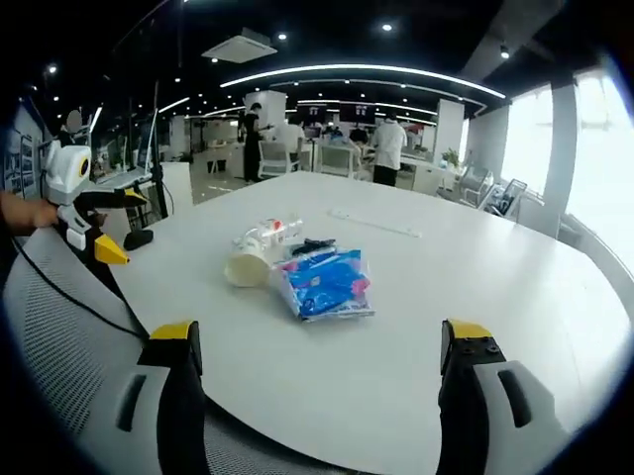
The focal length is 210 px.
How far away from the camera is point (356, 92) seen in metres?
4.951

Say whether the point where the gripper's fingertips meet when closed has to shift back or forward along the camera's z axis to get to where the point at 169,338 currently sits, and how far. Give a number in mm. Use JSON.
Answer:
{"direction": "back", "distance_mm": 58}

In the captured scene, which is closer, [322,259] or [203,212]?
[322,259]

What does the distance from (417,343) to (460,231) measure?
0.540m

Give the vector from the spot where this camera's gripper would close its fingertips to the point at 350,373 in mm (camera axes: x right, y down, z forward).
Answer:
(24, 114, 83)

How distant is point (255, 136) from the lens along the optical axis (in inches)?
131.47

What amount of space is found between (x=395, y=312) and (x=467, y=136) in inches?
249.00

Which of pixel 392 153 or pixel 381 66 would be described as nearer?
pixel 392 153

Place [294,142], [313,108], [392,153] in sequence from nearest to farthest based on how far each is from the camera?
[392,153], [294,142], [313,108]

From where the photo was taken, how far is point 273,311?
0.973 ft

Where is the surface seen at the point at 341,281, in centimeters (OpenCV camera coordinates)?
(3.2, 7.5, 31.9)

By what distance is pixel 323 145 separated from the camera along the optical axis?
2538mm

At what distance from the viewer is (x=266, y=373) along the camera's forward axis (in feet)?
0.661

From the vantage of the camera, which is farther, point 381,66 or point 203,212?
point 381,66

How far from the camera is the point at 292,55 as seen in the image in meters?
3.151

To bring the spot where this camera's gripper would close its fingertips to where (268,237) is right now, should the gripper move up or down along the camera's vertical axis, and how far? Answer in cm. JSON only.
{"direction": "up", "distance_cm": 4.6}

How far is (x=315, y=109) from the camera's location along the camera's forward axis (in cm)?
328.7

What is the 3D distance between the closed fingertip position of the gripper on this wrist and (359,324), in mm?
180

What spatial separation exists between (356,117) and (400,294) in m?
3.286

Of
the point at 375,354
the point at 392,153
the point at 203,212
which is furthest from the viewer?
the point at 392,153

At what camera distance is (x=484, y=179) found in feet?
6.777

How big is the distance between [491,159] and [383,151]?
10.376 ft

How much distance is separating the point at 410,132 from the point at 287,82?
12.056 feet

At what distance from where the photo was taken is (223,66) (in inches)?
130.06

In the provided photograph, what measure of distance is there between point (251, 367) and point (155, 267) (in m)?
0.316

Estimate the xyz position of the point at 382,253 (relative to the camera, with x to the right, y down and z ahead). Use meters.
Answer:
(0.144, 0.047, 0.467)

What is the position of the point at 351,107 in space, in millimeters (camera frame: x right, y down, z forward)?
(491, -2031, 2905)
